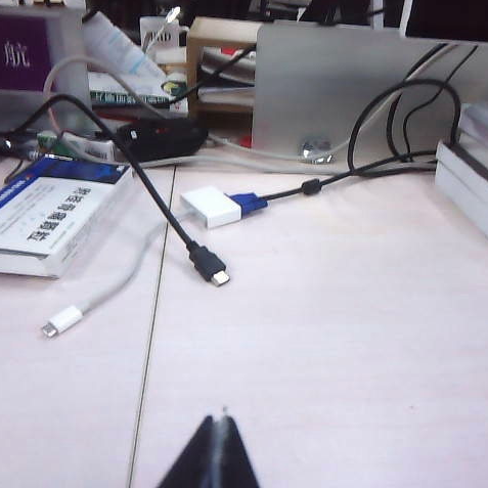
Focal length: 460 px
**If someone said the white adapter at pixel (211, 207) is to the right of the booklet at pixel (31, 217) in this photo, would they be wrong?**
No.

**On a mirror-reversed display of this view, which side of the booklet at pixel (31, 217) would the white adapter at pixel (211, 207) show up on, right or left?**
Left.

